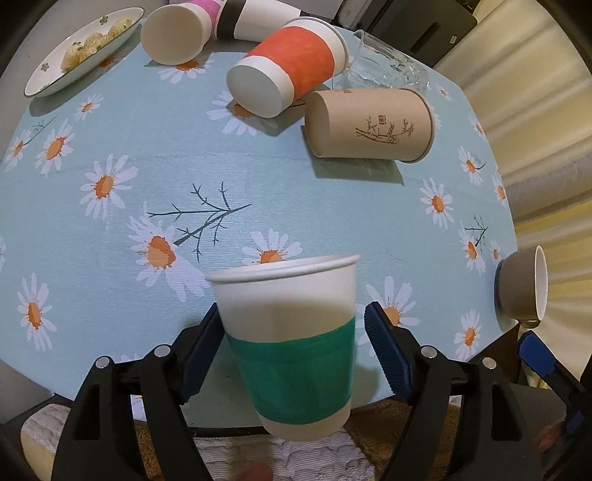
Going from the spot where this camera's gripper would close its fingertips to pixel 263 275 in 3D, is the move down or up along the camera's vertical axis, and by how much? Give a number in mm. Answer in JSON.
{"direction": "up", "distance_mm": 26}

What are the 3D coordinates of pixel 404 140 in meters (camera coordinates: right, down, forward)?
(0.079, -0.079, 0.142)

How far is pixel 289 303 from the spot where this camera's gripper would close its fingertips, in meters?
0.056

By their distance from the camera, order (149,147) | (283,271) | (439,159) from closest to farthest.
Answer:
(283,271) → (149,147) → (439,159)

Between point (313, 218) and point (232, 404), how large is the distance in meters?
0.144

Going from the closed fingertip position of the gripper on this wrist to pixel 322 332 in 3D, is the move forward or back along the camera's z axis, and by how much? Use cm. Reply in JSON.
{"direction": "back", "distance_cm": 5.0}

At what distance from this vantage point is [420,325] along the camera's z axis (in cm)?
17.3

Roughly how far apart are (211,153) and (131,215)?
2.89 inches

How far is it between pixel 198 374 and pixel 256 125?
0.571 ft

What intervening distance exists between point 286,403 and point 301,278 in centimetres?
5.5

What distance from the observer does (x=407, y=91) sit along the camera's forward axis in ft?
0.449

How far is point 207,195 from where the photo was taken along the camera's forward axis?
0.145 m

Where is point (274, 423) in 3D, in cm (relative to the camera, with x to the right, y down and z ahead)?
(-1.1, 8.4, 8.6)

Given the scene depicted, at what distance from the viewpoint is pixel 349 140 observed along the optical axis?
0.137 metres

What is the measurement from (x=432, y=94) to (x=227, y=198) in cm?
36.3

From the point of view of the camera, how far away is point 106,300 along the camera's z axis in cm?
11.3

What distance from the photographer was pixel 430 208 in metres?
0.200

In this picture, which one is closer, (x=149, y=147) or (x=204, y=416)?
(x=204, y=416)

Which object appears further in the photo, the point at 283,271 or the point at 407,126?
the point at 407,126

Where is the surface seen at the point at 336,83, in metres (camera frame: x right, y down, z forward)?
(0.043, -0.178, 0.198)

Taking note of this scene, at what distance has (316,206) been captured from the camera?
166 millimetres

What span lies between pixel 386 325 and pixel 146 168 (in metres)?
0.183

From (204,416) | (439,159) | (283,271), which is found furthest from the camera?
(439,159)

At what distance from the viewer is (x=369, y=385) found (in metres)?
0.152

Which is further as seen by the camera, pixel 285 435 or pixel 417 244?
pixel 417 244

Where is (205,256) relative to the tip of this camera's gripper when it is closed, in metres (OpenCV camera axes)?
(-0.058, -0.029, 0.008)

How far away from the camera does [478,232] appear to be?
223 millimetres
